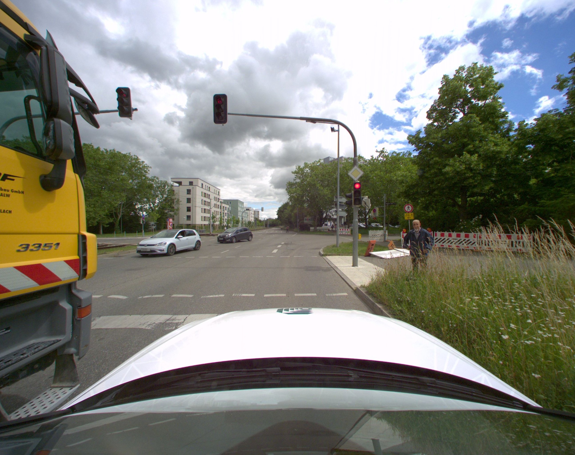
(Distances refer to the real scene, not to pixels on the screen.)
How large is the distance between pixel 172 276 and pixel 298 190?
121ft

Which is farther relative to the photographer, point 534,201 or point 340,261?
point 534,201

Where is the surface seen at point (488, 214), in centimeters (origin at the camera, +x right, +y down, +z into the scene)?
(1419, -86, 1551)

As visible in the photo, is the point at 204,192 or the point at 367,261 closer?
the point at 367,261

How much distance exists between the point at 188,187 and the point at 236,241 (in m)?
60.2

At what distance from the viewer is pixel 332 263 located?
8681mm

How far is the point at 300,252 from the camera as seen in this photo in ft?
40.6

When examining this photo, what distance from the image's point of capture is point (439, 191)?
14182 mm

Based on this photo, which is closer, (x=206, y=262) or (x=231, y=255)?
(x=206, y=262)

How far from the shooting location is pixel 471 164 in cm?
1201

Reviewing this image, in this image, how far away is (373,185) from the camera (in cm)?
3462

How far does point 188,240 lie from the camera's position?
1324 centimetres

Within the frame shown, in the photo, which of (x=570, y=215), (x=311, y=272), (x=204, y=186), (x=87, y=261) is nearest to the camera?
(x=87, y=261)

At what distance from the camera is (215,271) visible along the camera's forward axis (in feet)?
24.8

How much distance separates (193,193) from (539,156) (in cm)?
7583

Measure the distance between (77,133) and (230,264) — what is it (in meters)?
7.91

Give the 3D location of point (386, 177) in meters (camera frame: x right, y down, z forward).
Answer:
(13.86, -7.04, 31.49)

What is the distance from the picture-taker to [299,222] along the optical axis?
168ft

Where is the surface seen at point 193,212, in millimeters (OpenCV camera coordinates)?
(-32573, -4637, 71454)

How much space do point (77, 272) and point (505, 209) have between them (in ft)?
64.5

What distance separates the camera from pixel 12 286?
4.16 ft

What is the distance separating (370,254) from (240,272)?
679cm

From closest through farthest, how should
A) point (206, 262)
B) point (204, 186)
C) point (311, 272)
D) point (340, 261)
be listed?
point (311, 272)
point (340, 261)
point (206, 262)
point (204, 186)
